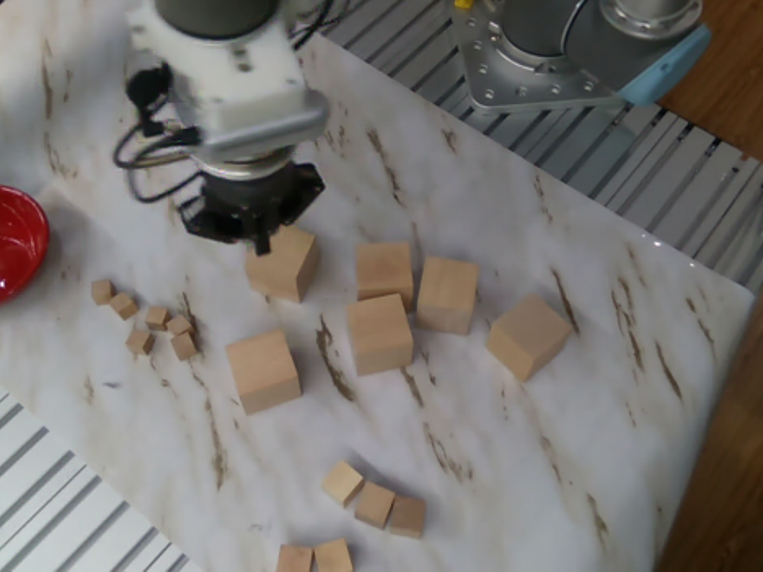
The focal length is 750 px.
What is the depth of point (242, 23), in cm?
42.5
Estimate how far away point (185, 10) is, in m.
0.41
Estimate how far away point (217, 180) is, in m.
0.56
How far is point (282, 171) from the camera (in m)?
0.57
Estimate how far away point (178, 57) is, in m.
0.45
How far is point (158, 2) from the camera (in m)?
0.42
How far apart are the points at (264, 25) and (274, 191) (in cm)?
16.3
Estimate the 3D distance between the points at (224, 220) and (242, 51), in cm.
23.9
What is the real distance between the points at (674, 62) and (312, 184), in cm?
46.6
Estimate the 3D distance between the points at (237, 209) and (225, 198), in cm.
3.5
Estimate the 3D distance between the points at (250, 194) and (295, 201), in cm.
8.7
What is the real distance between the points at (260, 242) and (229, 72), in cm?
25.2
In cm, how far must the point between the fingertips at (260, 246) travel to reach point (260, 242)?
2.5
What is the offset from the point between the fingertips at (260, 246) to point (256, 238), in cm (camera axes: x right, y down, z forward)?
0.3, -0.6, -3.6
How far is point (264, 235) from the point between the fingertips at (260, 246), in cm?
3.8
